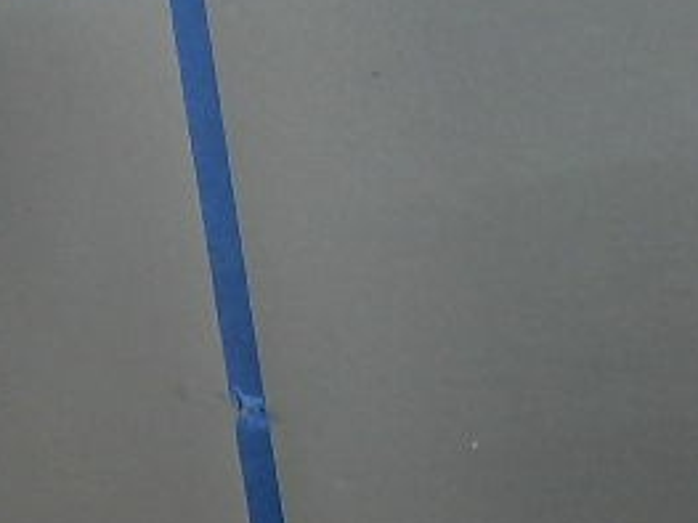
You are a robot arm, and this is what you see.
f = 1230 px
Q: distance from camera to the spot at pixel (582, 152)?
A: around 35.8cm
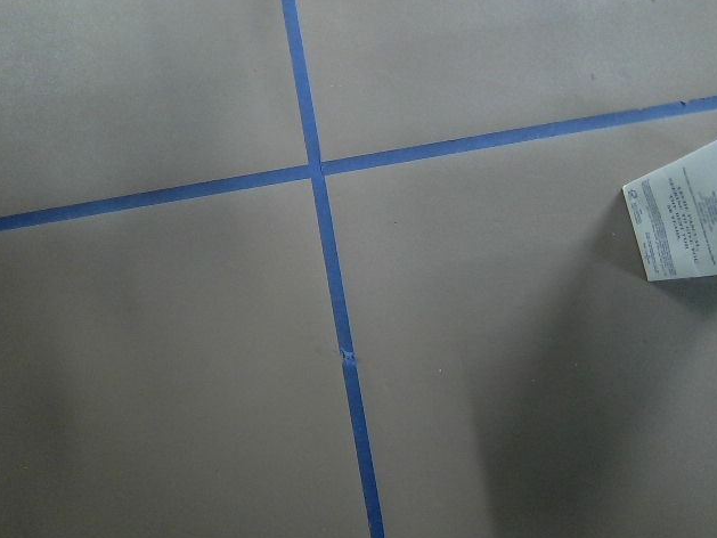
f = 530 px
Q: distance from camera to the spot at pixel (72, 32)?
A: around 38.6cm
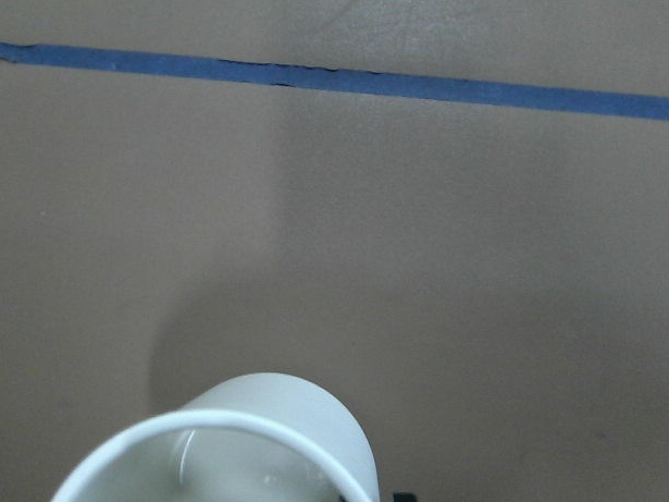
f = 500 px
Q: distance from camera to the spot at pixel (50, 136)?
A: around 22.4cm
